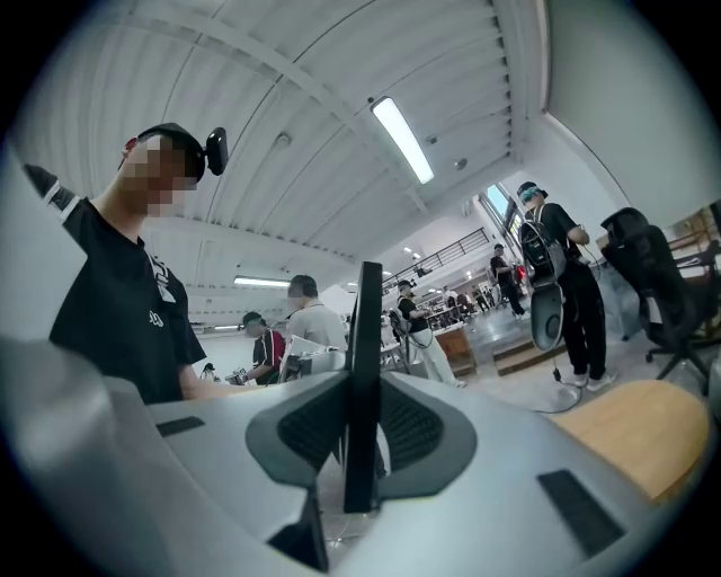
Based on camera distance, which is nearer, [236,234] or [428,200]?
[236,234]

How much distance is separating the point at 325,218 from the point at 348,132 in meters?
1.206

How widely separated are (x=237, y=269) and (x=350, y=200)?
2.263 meters

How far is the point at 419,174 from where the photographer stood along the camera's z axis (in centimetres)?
166.7

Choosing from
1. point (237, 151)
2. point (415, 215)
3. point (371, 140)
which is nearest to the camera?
point (237, 151)

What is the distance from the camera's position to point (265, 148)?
1163mm

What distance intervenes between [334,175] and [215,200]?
135.6 centimetres

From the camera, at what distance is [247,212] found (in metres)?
1.728

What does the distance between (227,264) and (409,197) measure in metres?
3.134

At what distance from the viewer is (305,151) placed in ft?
4.416

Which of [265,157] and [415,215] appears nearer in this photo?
[265,157]

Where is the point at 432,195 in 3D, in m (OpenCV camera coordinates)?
(1.143, -1.551, 2.489)

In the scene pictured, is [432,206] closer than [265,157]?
No

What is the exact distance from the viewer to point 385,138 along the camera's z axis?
142.4cm

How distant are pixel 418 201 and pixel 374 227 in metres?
0.867

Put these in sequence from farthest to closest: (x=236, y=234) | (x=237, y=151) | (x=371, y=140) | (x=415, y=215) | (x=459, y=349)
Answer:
1. (x=415, y=215)
2. (x=459, y=349)
3. (x=236, y=234)
4. (x=371, y=140)
5. (x=237, y=151)

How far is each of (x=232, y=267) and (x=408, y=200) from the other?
3.124 meters

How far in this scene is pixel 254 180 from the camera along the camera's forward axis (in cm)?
141.0

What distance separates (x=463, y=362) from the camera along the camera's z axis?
2222 mm

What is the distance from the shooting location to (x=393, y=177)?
6.479ft

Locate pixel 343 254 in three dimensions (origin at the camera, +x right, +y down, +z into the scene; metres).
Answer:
(-0.402, -0.723, 3.421)

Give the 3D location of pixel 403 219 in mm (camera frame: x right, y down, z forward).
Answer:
(748, -1279, 2922)

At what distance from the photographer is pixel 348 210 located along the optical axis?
2.326 m
